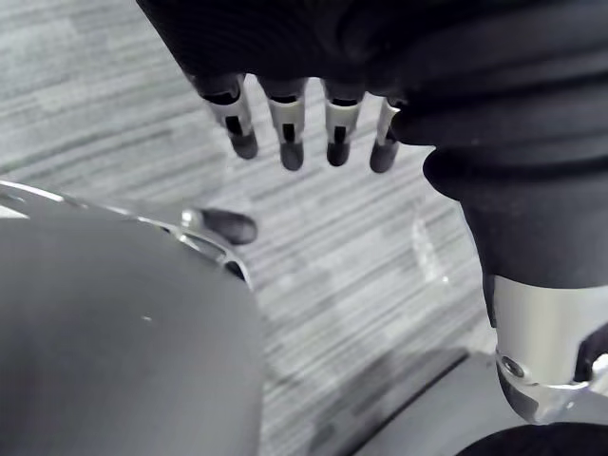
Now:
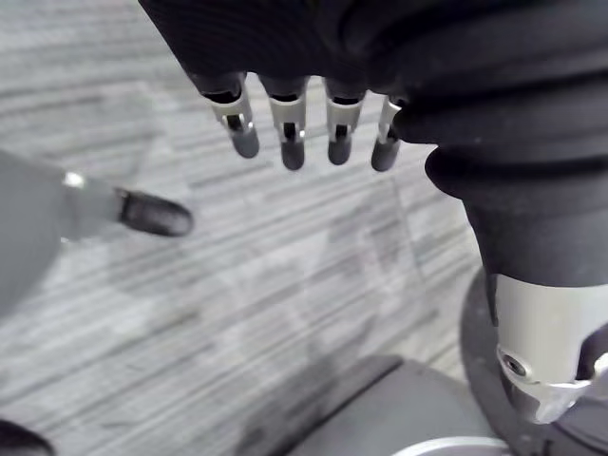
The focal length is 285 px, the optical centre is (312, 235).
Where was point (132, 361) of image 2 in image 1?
hidden
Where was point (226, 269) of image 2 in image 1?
[289, 273]
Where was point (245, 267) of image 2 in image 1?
[306, 270]
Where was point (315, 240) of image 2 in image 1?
[369, 238]
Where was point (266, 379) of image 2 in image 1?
[335, 375]
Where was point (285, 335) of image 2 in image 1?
[348, 333]
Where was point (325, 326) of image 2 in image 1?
[386, 322]
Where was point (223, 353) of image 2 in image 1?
[294, 352]
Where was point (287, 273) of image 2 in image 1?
[345, 272]
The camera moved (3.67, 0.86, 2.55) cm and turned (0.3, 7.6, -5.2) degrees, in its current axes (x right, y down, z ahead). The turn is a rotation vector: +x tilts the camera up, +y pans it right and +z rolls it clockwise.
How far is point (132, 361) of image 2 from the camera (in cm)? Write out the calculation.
In image 1: hidden, so can't triangulate
Depth by eye ≈ 51.6 cm
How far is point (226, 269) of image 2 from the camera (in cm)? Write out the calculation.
In image 1: (289, 273)
Lens distortion: small
Corrected for the turn = (289, 273) rotated by (-0.3, -7.6, 5.2) degrees = (247, 271)
Parallax in x = 247 - 226 = 21 px
Pixels from centre = 247 - 312 = -65 px
Depth = (focal length × move right - pixels from centre × move ahead) / parallax = (285 × 3.67 - (-65) × 2.55) / 21 = (1045.95 - (-165.75)) / 21 = 1211.7 / 21 = 57.7 cm
